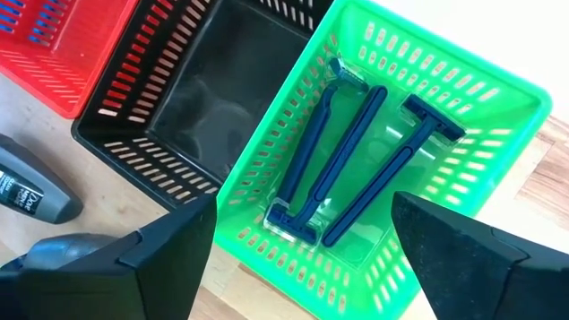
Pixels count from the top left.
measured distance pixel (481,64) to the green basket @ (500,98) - 2.4 centimetres
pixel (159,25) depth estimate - 19.5 centimetres
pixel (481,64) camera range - 13.5 centimetres
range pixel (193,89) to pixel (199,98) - 0.8 centimetres
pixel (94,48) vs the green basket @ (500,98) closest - the green basket @ (500,98)
